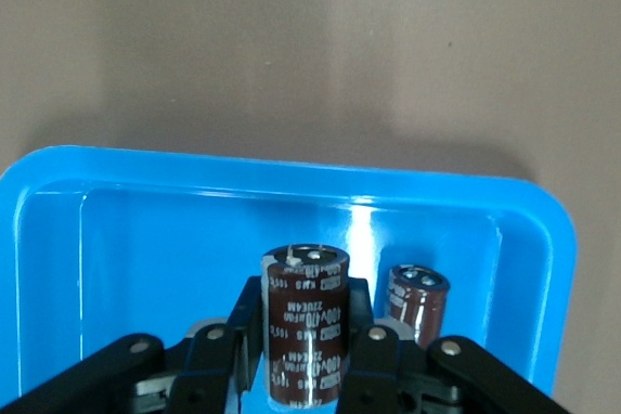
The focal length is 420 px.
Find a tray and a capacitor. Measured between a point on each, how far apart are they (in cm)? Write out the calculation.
Tray: pixel (114, 243), depth ≈ 21.1 cm
Capacitor: pixel (303, 275), depth ≈ 12.5 cm
Gap in the image plane ≈ 10.2 cm
Depth gap = 21.1 − 12.5 = 8.6 cm
Straight-line distance = √(gap in the image plane² + depth gap²) = √(10.2² + 8.6²) = 13.3 cm
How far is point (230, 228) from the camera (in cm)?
21.4
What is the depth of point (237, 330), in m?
0.123
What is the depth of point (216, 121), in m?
0.207
